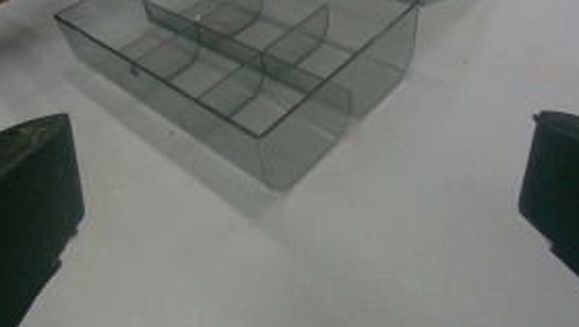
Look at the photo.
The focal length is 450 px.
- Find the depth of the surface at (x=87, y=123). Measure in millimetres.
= 264
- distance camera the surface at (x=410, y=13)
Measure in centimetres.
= 22.6
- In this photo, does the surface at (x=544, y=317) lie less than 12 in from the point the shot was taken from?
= yes
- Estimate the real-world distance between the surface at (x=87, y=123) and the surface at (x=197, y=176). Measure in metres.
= 0.089
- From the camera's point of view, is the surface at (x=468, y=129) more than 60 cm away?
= no
